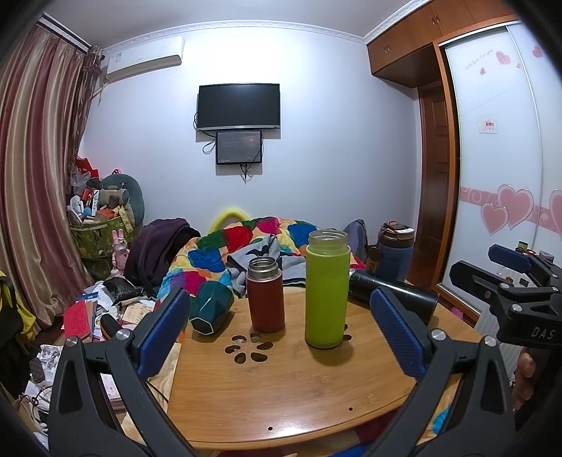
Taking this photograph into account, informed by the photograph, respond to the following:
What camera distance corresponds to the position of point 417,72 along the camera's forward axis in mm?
1502

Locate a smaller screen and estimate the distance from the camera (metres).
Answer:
(240,147), 1.780 metres

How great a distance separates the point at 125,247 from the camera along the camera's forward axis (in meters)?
1.002

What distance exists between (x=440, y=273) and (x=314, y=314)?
5.331 feet

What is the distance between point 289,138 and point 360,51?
4.888 feet

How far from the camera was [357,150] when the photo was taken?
2.054 m

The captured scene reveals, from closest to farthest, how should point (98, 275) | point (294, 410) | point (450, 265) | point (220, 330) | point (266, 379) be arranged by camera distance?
point (294, 410), point (266, 379), point (220, 330), point (450, 265), point (98, 275)

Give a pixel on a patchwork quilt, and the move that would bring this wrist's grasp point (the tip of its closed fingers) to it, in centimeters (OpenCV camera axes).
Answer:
(242, 243), offset (-17.4, 3.6, 84.0)

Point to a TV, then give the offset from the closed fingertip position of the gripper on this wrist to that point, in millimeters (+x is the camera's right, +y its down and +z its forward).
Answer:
(239, 105), offset (-372, -1115, 1552)

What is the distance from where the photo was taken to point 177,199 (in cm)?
184.7

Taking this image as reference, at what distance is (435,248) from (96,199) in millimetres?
3559

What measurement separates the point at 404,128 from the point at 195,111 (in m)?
2.304

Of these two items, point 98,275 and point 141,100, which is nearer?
point 98,275

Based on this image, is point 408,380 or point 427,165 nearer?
point 408,380

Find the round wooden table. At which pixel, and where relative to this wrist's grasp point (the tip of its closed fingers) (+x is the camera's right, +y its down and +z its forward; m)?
(292, 397), offset (0.014, 0.183, 0.083)

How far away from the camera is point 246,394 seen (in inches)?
8.58

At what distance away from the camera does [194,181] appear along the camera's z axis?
1.839 meters

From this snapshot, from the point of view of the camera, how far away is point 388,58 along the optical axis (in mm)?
1494

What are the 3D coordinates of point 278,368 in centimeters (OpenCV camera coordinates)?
(-0.4, 20.6, 26.6)

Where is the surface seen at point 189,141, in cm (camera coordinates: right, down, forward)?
(-83.9, -78.7, 173.2)

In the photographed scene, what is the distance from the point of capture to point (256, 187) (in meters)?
1.971
